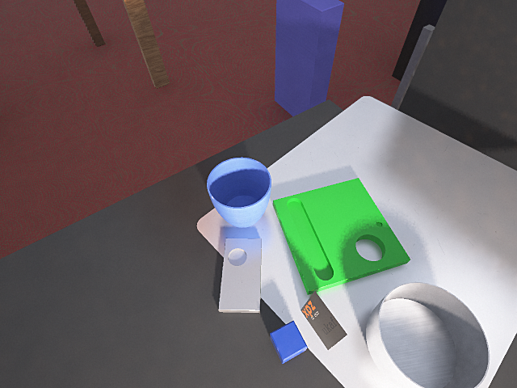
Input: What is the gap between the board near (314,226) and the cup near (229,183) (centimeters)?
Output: approximately 1.3 centimetres
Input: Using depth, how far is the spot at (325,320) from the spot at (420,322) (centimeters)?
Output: approximately 12.0 centimetres
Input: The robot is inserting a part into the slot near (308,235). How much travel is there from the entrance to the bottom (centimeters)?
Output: approximately 0.9 centimetres
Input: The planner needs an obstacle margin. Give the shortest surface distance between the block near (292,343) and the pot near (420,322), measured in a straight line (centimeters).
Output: approximately 7.0 centimetres
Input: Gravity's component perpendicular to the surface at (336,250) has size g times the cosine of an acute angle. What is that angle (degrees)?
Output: approximately 0 degrees
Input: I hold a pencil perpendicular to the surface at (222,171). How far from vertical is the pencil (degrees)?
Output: approximately 87 degrees
